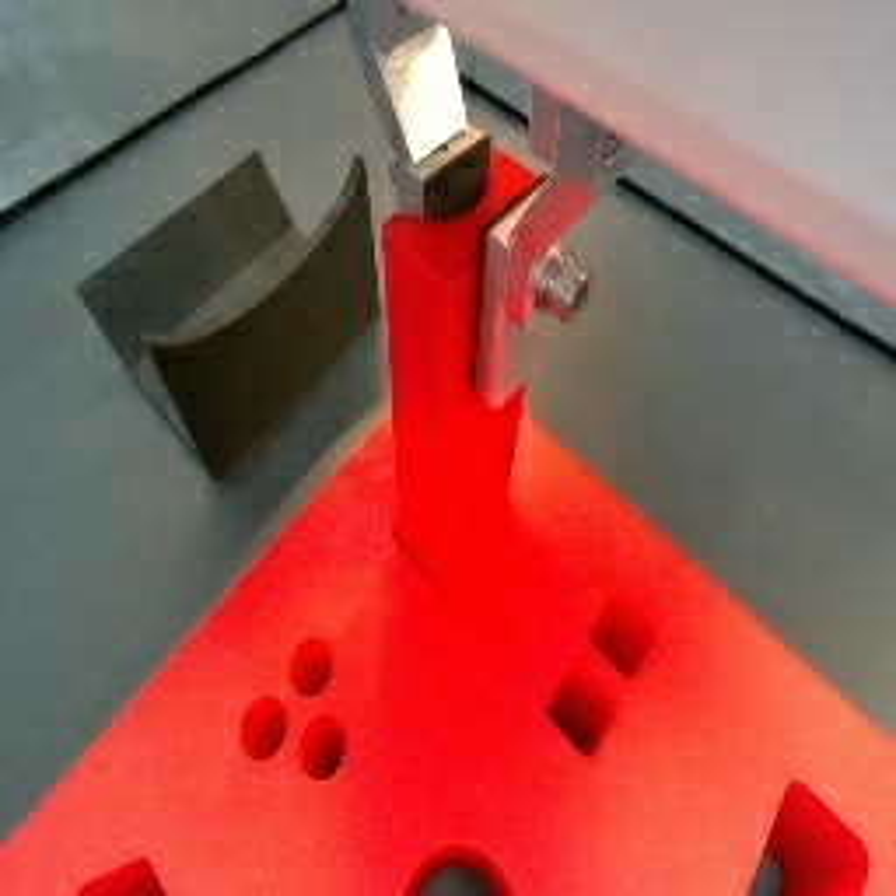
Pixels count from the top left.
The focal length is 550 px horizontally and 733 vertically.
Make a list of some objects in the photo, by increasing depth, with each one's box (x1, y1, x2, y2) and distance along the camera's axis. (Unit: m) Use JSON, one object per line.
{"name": "red board with holes", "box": [0, 214, 896, 896], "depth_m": 0.178}
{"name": "dark gray curved block", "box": [80, 154, 378, 476], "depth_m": 0.315}

